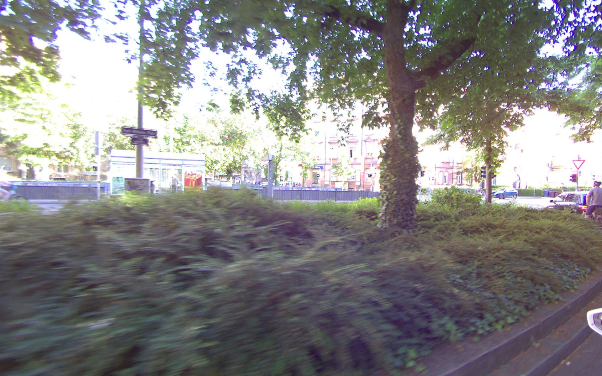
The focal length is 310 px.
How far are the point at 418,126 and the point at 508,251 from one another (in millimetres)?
4275

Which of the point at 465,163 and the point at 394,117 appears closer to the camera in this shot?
the point at 394,117

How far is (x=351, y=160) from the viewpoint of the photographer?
52110 millimetres

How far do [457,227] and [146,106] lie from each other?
25.4 ft

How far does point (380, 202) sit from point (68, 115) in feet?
137

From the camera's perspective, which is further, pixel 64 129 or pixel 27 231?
pixel 64 129

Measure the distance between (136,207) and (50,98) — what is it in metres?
36.3

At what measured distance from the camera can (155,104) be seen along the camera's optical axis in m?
7.76

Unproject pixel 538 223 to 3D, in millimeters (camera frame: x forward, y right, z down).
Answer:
(6262, 4779, 647)

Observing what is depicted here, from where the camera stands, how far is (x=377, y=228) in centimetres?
584

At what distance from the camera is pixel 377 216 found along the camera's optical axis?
20.1 ft

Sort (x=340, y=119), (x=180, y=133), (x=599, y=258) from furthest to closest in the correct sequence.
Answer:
1. (x=180, y=133)
2. (x=340, y=119)
3. (x=599, y=258)

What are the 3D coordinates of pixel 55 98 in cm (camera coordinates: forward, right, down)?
(3228, -2585, -922)

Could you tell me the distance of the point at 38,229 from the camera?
2.67 metres

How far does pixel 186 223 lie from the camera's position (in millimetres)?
3045

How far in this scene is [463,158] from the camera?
53.0m

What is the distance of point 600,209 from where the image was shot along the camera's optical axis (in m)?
11.0

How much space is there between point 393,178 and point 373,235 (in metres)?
1.11

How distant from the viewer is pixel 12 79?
6336 mm

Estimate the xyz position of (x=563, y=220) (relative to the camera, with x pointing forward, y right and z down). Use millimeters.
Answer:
(7519, 6336, 708)

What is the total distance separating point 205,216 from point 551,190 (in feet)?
233

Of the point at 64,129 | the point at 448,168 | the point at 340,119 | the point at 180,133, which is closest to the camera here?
the point at 340,119

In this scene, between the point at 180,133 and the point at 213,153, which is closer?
the point at 213,153
